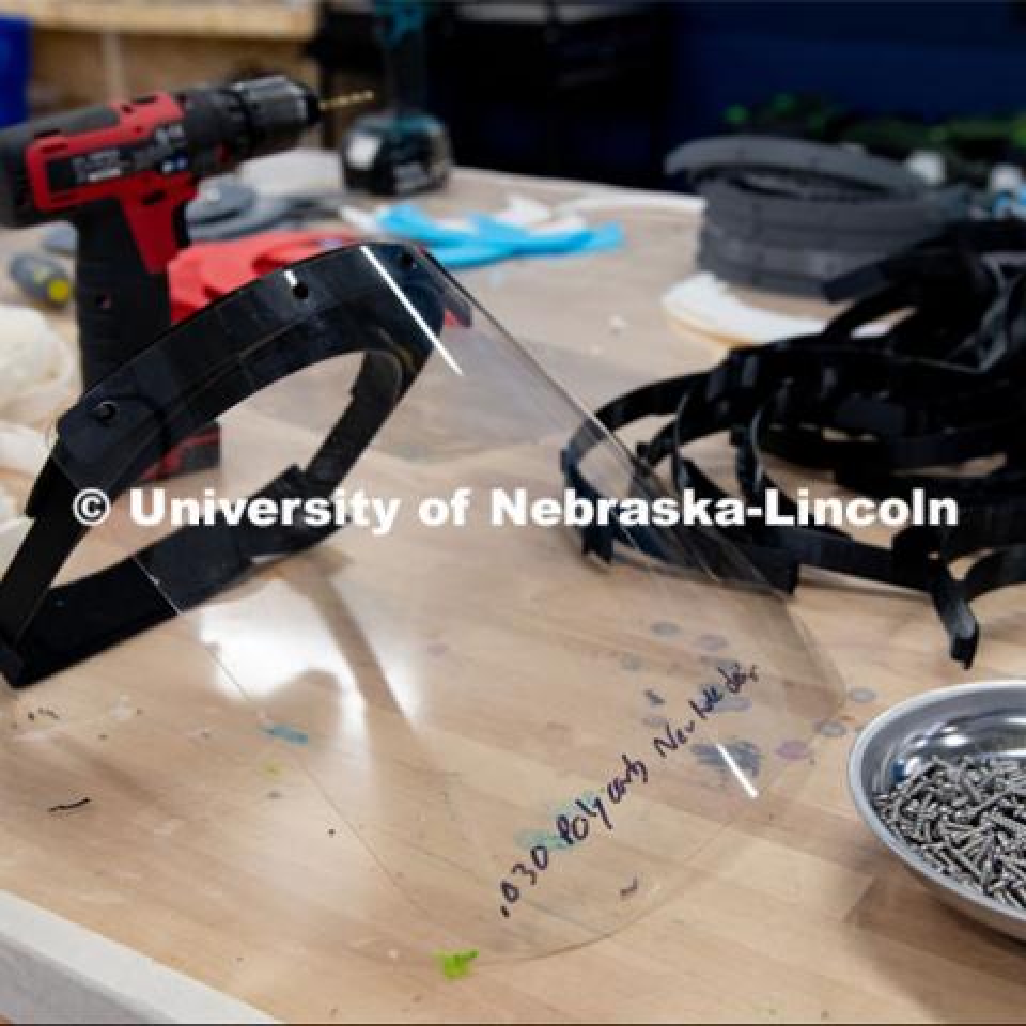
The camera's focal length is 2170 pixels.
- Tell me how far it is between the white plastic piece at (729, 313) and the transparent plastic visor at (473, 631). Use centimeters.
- 37.8 centimeters
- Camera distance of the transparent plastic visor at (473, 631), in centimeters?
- 84.2 centimeters
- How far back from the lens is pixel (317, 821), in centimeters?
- 77.2 centimeters
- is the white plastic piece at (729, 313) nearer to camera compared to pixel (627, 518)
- no
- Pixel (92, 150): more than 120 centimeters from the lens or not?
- no
